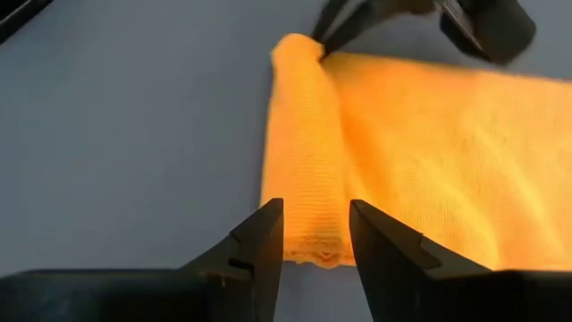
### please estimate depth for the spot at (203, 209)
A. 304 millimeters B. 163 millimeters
B.

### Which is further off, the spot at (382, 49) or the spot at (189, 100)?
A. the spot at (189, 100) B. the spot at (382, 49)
B.

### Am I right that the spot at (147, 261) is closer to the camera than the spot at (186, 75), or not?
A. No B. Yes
B.

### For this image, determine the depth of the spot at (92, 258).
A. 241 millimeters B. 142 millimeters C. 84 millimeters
B.

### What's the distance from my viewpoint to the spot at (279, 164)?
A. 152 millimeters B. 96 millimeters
A.

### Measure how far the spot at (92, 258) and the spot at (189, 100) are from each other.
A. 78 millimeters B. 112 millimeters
B.

